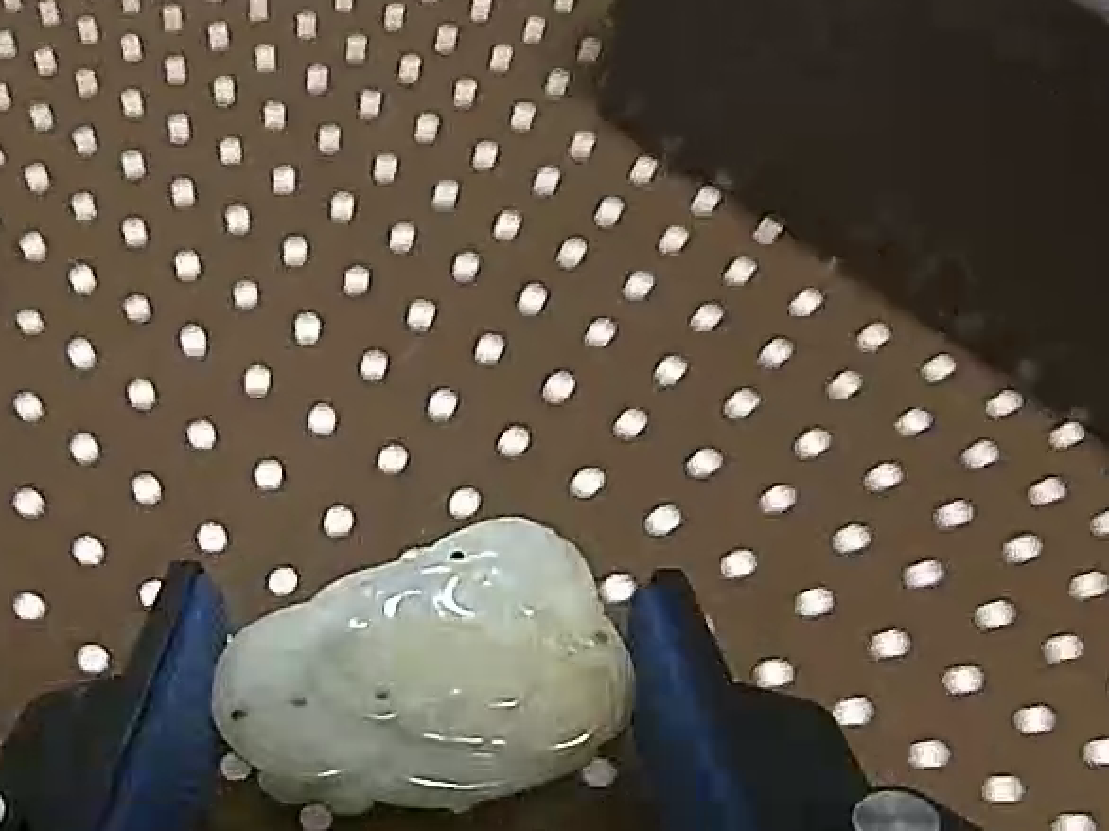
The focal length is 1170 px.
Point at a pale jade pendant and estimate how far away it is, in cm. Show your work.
Pixel: (424, 686)
Edge pixels: (242, 763), (610, 614)
Size in the image = √((610 - 242)² + (763 - 614)²) = 397 px
Real size ≈ 4.2 cm
Distance from the camera = focal length · real size / size in the image = 1170 · 4.2 / 397 = 12.4 cm
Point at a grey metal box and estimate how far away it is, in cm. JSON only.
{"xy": [1049, 61], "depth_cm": 13.3}
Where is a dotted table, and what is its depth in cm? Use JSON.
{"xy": [424, 250], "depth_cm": 18.6}
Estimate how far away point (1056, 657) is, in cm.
14.0
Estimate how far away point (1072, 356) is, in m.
0.157
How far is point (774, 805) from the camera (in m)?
0.079
